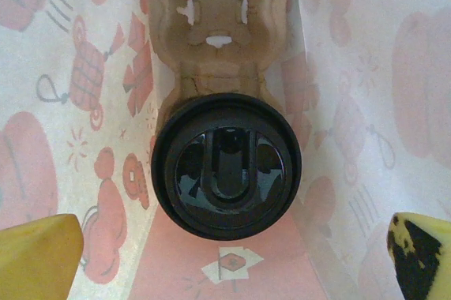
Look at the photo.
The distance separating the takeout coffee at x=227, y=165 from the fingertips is 3 in.
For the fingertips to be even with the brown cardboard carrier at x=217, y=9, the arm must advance 9 in.
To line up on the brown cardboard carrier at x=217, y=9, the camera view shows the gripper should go up.
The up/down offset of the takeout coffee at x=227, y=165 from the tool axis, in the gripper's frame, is 1 in down.
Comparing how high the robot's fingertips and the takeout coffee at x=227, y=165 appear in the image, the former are lower.
